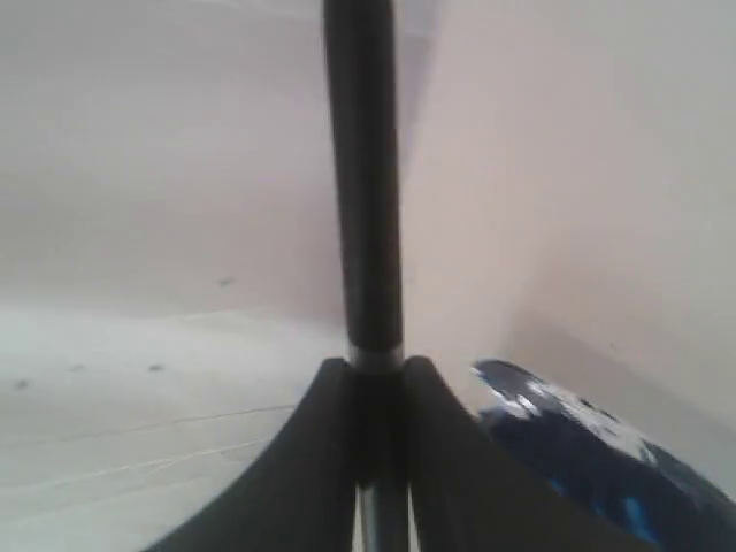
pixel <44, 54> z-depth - 347mm
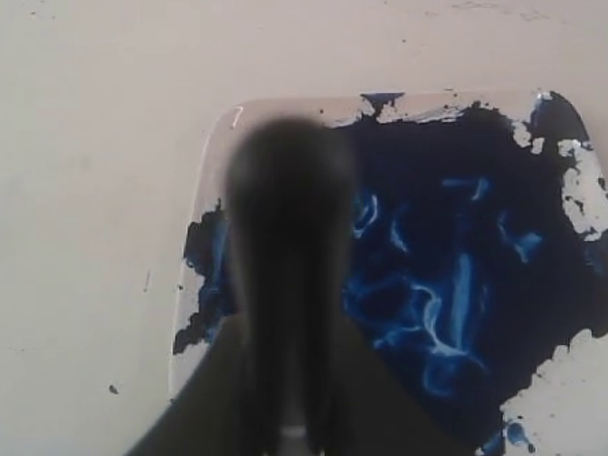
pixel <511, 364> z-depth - 358mm
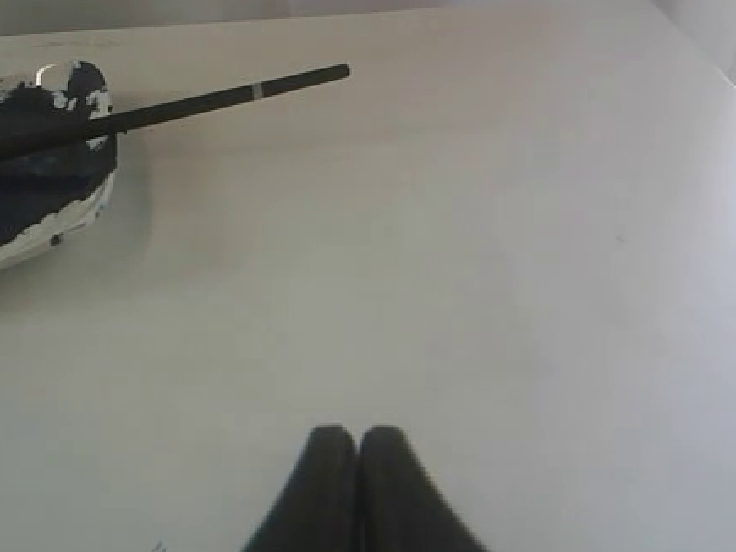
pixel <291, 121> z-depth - 556mm
